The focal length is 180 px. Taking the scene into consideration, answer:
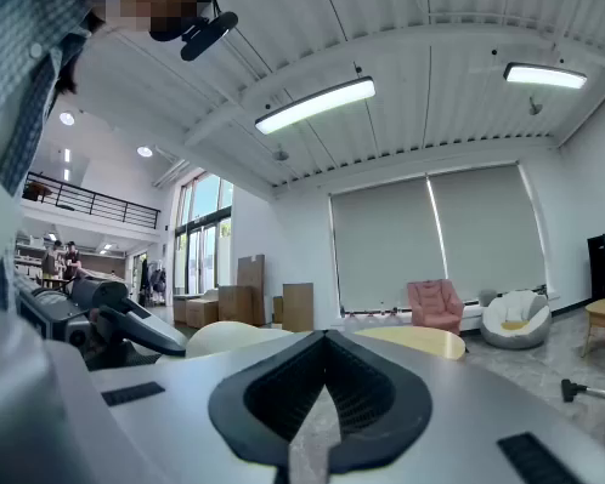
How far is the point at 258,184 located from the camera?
2.549m

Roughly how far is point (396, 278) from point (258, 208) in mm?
2118

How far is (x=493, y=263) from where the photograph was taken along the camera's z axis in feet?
4.584

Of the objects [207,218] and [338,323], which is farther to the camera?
[207,218]

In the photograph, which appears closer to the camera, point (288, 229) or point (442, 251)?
point (442, 251)

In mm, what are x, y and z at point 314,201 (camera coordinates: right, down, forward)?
(146, -526, 2379)

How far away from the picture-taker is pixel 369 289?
6.673 ft

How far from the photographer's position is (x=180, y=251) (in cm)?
355.7

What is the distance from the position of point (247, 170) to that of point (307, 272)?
1629 mm

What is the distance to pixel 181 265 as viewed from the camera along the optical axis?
352.2cm

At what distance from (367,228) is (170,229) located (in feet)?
12.793

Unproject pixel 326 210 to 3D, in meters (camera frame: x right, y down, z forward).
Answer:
(0.296, -0.403, 2.301)

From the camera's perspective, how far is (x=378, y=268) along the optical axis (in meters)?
2.009

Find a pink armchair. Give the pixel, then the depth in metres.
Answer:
[435, 302], 1.388 metres

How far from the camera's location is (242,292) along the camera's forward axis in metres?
2.450

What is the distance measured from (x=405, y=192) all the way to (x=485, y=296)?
58.13 inches

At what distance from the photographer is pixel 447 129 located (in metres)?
1.501
